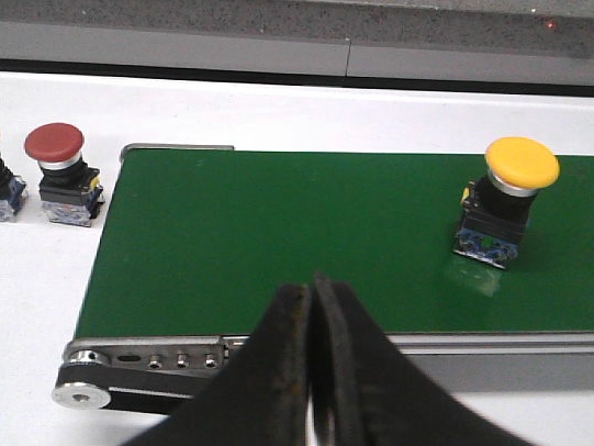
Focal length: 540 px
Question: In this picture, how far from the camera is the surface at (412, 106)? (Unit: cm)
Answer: 55.4

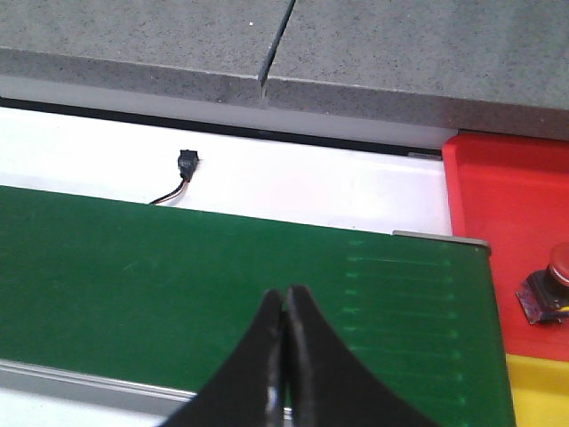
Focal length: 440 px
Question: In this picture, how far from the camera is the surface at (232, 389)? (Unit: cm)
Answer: 7.0

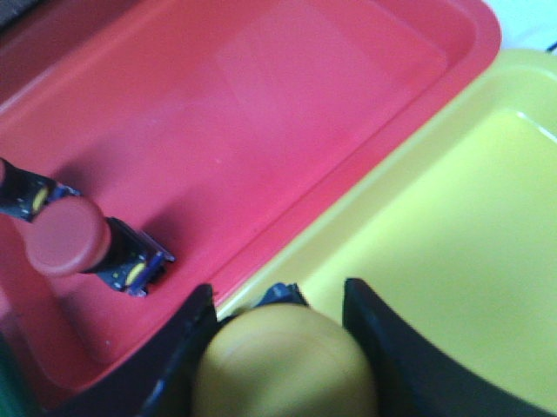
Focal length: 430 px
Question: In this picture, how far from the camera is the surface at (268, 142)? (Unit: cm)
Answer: 28.0

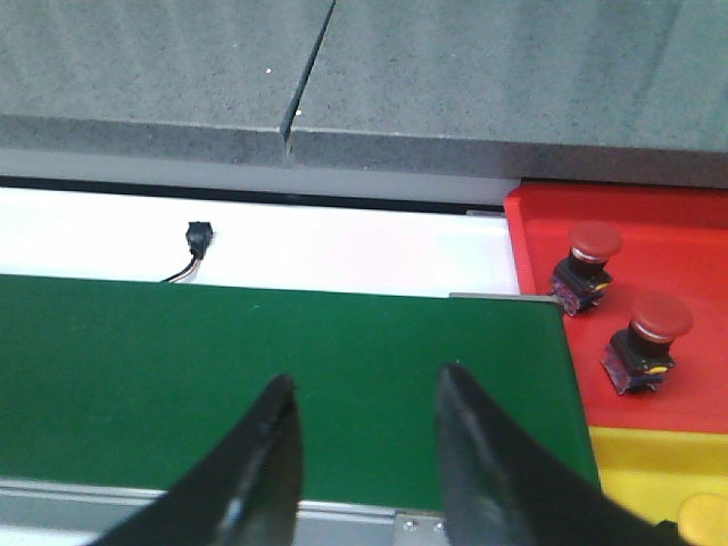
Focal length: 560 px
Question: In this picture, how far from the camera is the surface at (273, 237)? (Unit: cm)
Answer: 54.0

